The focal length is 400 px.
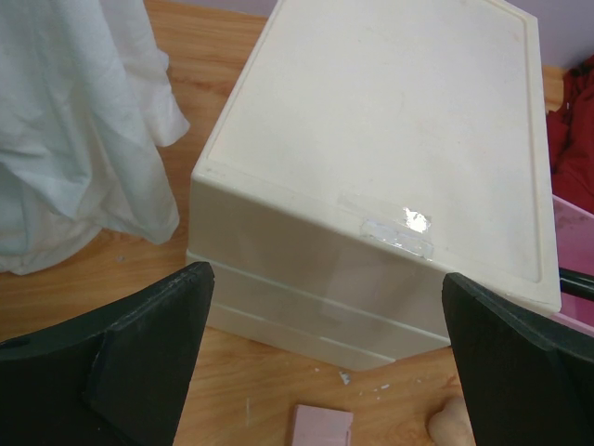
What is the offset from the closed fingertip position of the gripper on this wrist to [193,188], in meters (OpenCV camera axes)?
(-0.051, -0.034, 0.013)

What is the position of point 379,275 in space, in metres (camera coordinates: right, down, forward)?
(0.039, 0.024, 0.184)

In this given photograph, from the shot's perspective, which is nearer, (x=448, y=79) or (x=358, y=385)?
(x=448, y=79)

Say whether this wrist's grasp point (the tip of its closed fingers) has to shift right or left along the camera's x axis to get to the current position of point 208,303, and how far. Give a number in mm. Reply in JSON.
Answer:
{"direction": "left", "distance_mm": 43}

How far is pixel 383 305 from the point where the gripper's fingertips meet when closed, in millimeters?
77

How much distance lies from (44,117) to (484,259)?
0.21 m

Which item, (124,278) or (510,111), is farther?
(124,278)

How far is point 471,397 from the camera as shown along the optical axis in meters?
0.11

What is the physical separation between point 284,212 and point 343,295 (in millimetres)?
78

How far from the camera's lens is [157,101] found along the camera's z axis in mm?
219

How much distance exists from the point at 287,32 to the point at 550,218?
164 millimetres

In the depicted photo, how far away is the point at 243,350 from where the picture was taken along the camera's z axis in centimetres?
36.2

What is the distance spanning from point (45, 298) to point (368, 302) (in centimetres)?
27.6

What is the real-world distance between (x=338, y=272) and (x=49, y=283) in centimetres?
27.4

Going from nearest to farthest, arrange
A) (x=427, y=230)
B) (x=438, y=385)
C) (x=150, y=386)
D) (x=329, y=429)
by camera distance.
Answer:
1. (x=150, y=386)
2. (x=427, y=230)
3. (x=329, y=429)
4. (x=438, y=385)

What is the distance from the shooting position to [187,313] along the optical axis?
0.13m

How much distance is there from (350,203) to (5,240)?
269mm

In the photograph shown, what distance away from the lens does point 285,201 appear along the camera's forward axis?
0.16 m

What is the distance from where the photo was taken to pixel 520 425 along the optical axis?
0.276 ft

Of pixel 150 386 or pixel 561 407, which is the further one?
pixel 150 386

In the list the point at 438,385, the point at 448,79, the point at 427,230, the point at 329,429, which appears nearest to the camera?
the point at 427,230

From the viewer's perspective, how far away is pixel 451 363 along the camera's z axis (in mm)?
406

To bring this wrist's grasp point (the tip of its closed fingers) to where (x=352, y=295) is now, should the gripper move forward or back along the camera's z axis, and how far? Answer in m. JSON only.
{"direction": "forward", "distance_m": 0.063}

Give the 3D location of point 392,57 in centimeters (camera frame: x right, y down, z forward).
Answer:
(5.3, -9.2, 21.9)

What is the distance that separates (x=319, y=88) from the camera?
193 mm

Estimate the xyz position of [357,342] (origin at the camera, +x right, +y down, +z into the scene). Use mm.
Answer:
(44, 86, 285)

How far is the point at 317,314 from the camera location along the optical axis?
0.25m
